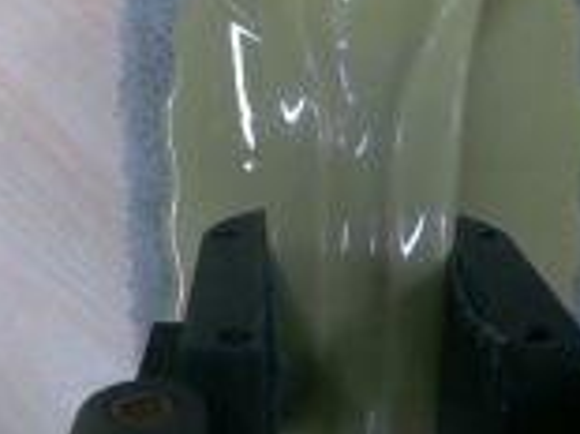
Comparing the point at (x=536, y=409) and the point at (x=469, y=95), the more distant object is the point at (x=469, y=95).
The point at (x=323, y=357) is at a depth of 3.6 inches.
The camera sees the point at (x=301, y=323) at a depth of 3.6 inches.
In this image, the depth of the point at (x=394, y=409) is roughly 3.6 inches.
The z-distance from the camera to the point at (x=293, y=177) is 3.7 inches.
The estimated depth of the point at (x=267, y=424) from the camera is 3.1 inches.
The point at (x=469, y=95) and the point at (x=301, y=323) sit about 1.4 inches from each other.
